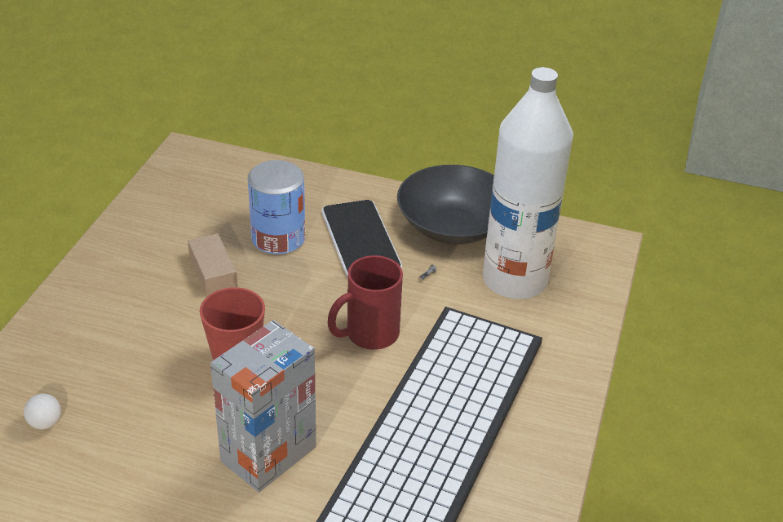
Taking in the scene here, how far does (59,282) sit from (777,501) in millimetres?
1604

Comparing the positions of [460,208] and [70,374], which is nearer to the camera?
[70,374]

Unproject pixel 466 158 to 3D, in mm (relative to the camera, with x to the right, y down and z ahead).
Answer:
(223, -303, 3217)

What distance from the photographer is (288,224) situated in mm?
1437

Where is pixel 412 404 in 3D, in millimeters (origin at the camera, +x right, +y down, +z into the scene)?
(24, 166, 1250)

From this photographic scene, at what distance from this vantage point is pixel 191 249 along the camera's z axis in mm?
1430

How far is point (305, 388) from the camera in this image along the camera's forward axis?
44.93 inches

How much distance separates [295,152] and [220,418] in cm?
212.7

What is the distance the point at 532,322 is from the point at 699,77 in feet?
8.16

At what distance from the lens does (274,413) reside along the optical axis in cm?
111.6

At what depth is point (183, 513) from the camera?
1.15 metres

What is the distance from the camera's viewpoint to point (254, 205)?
142.7cm

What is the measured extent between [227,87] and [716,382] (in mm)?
1791

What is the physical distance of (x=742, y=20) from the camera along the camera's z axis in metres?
2.86

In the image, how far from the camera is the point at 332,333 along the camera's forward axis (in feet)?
4.30

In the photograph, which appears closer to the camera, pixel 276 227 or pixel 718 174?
pixel 276 227

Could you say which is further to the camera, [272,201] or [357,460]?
[272,201]
